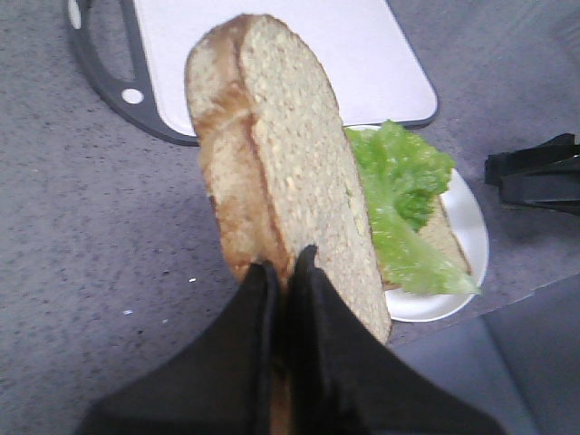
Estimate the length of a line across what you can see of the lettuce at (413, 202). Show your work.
True size ≈ 14.9 cm
Opposite edges: (393, 122), (436, 293)
Size in pixels = √((436 - 393)² + (293 - 122)²) = 176 px
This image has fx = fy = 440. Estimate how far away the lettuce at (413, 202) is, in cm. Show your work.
Distance from the camera = focal length × true size / size in pixels = 440 × 14.9 / 176 = 37.2 cm
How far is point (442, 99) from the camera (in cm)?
51.3
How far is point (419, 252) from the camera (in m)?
0.342
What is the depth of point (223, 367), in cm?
7.1
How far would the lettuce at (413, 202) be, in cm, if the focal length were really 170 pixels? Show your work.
Distance from the camera = focal length × true size / size in pixels = 170 × 14.9 / 176 = 14.4 cm
